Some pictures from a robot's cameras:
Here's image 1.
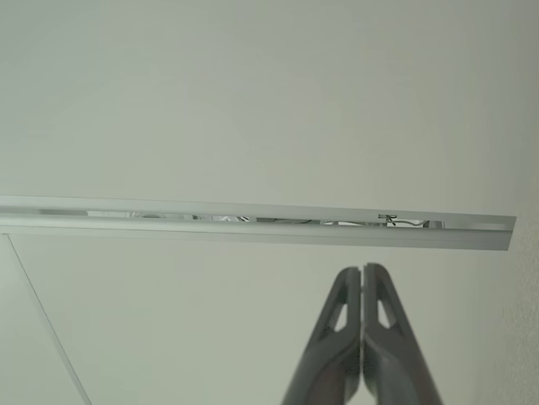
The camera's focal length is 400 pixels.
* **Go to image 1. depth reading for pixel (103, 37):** 494 mm
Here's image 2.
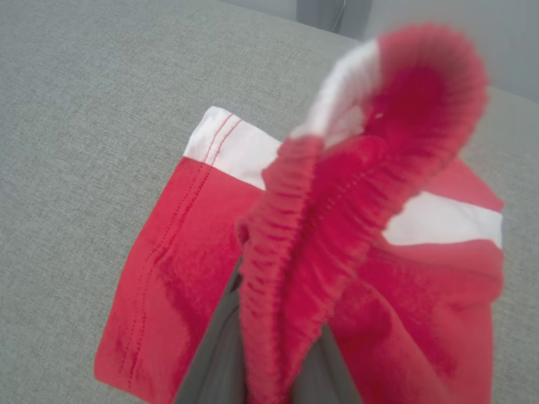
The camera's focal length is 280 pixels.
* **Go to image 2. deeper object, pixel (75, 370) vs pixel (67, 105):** pixel (67, 105)
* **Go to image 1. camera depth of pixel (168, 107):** 518 mm
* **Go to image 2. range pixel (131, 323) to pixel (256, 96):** 164 mm
